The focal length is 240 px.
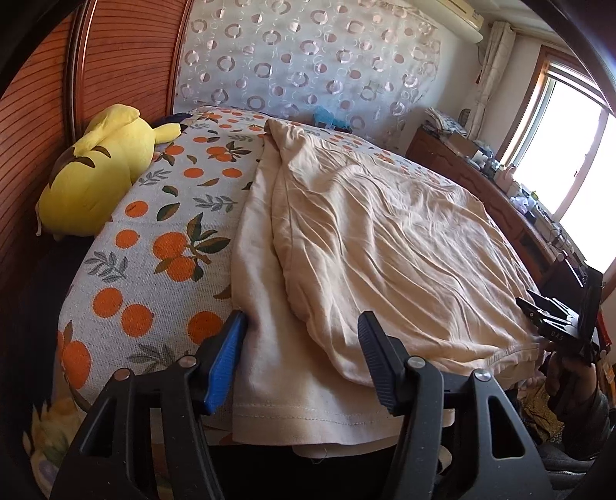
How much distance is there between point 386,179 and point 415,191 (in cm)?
5.0

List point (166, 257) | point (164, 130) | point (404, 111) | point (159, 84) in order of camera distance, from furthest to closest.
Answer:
point (404, 111), point (159, 84), point (164, 130), point (166, 257)

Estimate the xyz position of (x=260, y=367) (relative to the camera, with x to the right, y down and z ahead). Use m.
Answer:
(-0.020, 0.050, 0.102)

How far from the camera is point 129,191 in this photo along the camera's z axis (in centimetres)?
16.8

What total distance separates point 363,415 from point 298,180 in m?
0.20

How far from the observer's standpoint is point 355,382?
0.11 meters

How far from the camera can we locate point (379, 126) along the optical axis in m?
1.88

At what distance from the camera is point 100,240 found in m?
0.13

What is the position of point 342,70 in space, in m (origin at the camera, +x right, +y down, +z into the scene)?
(0.334, -1.592, 1.526)

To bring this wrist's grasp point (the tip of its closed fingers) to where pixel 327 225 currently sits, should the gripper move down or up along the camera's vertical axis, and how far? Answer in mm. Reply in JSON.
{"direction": "up", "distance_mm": 60}

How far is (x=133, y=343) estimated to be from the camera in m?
0.10

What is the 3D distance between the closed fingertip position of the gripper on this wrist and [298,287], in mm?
20

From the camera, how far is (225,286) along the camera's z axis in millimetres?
140

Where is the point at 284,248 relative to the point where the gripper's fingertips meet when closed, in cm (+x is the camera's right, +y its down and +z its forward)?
(-1.1, -4.2, 2.4)

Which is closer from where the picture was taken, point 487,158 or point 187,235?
point 187,235

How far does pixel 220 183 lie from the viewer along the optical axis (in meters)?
0.21

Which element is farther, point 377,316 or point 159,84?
point 159,84

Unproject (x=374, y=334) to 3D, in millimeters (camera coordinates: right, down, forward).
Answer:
(31, 32, 95)

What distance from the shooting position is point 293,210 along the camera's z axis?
0.594 ft

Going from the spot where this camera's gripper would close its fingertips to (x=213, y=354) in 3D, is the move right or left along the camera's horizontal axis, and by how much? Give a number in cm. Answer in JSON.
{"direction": "left", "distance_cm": 3.3}

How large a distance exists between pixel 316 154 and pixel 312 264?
205mm

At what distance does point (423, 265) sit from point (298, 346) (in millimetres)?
137

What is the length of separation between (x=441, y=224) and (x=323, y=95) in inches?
77.47

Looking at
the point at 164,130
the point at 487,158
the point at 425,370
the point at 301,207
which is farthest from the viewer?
the point at 487,158

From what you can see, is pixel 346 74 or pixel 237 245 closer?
pixel 237 245

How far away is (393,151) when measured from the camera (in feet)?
6.79

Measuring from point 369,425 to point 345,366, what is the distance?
0.119 ft
